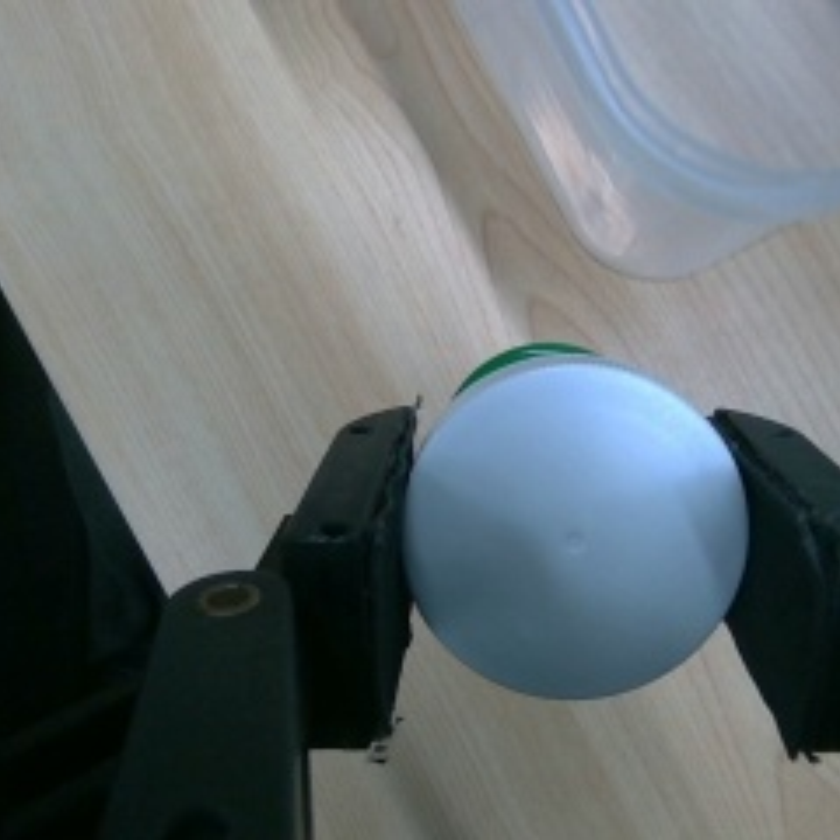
1. 0.64 inches: is the round white cap wider than that? Reply YES or NO.
YES
2. What's the camera's distance to the round white cap?
3.3 inches
